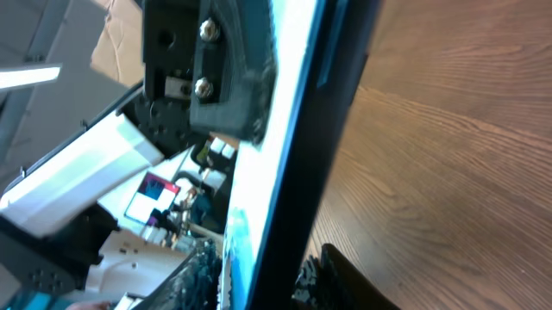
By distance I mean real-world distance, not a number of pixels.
From pixel (436, 183) to pixel (117, 53) it is 32.4 in.
From pixel (60, 227) to pixel (505, 114) it is 22.2 in.
From pixel (213, 274) to pixel (84, 40) it is 163.2 in.
The nearer to the camera, of pixel (436, 183) and pixel (485, 32), is pixel (436, 183).
The picture puts pixel (117, 53) at a depth of 30.1 in.
From where the picture was taken, pixel (213, 274) is about 3.0 in away.
By my estimate, pixel (505, 114) is 14.7 in from the camera.
